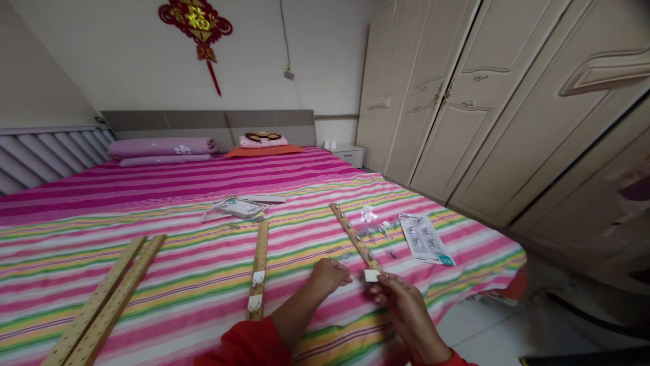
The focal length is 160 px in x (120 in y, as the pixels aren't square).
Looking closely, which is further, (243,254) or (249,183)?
(249,183)

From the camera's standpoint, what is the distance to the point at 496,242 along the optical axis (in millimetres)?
513

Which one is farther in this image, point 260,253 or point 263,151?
point 263,151

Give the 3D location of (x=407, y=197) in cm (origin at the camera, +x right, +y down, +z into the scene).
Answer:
(42.3, 7.7, 75.5)

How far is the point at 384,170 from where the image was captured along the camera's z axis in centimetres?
214.5

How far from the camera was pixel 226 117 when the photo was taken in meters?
1.725

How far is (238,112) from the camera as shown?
1700 millimetres

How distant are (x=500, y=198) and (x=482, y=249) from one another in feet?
3.187

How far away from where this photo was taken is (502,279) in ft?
1.658

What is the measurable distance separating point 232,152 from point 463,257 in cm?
178.8

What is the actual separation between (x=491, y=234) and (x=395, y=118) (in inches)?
66.08

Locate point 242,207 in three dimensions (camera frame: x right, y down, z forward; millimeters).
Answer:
(-301, 119, 635)

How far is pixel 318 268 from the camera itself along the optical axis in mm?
349

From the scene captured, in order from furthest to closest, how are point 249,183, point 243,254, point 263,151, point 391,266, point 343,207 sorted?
point 263,151
point 249,183
point 343,207
point 243,254
point 391,266

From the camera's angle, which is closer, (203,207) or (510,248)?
(510,248)

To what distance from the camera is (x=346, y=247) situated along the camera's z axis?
48.5cm

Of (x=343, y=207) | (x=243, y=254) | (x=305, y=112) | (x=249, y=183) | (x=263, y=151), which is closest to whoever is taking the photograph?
(x=243, y=254)

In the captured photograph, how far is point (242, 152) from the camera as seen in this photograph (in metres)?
1.556

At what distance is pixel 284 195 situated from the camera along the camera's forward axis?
800 mm

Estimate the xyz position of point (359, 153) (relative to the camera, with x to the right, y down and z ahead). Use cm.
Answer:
(61.9, -61.6, 233.8)

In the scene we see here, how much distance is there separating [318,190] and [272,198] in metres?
0.237

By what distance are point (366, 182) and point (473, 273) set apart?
1.988 feet

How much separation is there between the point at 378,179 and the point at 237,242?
82.2 centimetres
